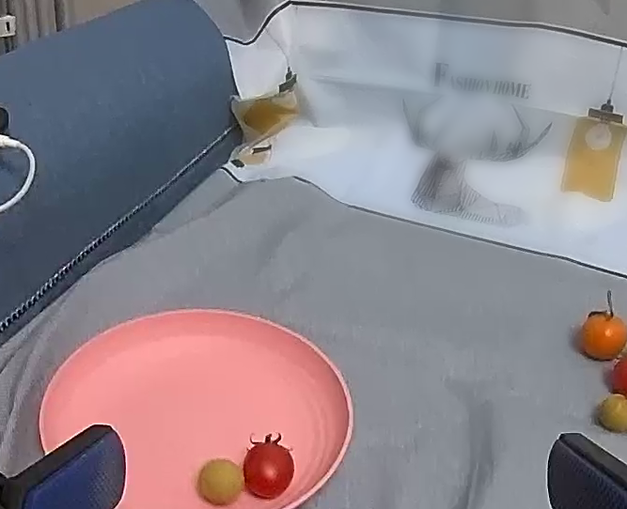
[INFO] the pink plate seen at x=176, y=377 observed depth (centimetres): 48
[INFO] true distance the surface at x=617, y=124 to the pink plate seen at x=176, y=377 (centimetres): 55
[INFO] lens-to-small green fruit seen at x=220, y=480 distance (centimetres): 39
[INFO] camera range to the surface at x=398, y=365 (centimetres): 52
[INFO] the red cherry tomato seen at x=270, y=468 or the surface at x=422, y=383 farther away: surface at x=422, y=383
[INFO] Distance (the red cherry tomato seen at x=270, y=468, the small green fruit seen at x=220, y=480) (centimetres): 3
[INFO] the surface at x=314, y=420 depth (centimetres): 45
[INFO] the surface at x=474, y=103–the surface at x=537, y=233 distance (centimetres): 18
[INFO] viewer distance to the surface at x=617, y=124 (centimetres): 73
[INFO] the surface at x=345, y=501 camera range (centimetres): 41
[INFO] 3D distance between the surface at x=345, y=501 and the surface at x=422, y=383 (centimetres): 12
